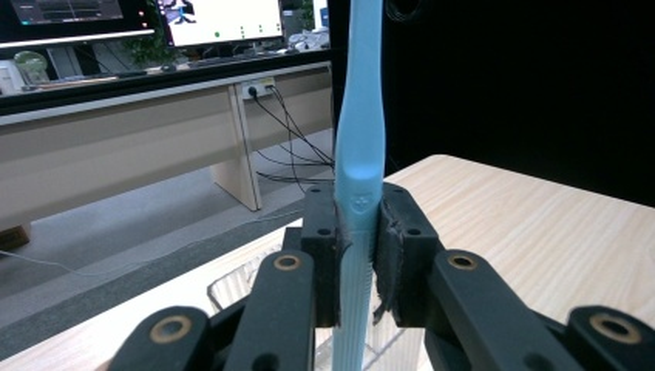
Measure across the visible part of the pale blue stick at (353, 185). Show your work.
True size ≈ 1.2 cm
Endpoints: (335, 185), (380, 185)
Apparent size = 380 − 335 = 45 px
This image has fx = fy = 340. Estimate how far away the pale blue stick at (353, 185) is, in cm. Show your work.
Depth = focal length × true size / apparent size = 340 × 1.2 / 45 = 9.1 cm
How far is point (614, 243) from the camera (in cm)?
37.6
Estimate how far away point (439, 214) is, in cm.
46.0
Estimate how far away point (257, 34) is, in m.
1.855
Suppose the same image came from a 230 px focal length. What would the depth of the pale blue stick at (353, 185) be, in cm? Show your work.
Depth = focal length × true size / apparent size = 230 × 1.2 / 45 = 6.1 cm
